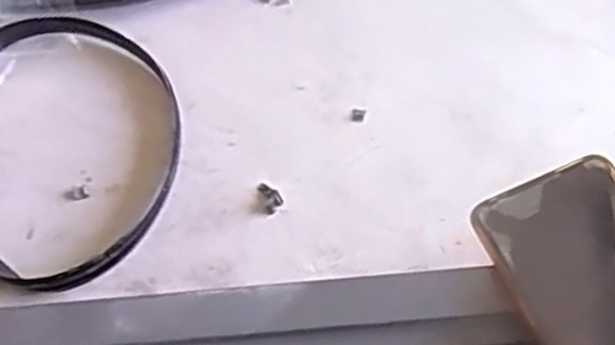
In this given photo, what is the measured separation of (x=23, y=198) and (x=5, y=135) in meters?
0.07

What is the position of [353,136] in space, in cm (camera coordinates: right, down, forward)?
(4.2, -3.0, 69.5)

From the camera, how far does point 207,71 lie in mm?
746

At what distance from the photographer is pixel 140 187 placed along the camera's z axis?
67.7 cm

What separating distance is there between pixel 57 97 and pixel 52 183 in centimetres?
9.3

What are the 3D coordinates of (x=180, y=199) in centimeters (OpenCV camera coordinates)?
(-10.6, 2.4, 68.2)

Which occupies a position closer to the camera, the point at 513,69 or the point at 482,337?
the point at 482,337

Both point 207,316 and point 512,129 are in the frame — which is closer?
point 207,316

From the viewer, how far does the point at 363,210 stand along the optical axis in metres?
0.66

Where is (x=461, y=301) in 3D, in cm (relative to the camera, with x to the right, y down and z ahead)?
(7.4, 6.1, 36.8)

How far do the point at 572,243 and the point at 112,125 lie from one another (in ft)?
1.61

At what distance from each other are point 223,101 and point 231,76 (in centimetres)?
2.7

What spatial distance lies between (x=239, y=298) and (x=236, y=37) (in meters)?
0.42

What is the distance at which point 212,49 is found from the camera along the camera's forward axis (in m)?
0.76

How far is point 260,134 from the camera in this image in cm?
70.1

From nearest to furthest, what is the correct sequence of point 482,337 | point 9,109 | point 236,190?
point 482,337
point 236,190
point 9,109

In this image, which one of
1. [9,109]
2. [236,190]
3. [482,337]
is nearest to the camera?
[482,337]

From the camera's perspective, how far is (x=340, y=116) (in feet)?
2.33

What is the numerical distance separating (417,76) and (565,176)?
1.163 feet

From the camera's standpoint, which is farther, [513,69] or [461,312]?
[513,69]

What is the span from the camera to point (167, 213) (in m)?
0.68

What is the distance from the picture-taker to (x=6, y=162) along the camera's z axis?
73.9cm

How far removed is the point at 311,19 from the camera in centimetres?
76.5
